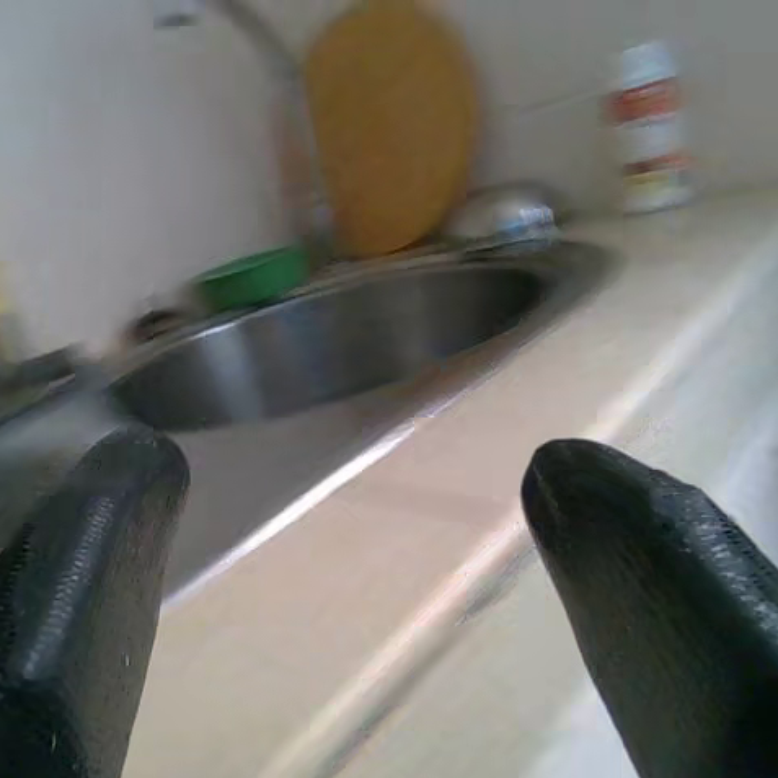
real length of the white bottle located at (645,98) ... 13.0 cm
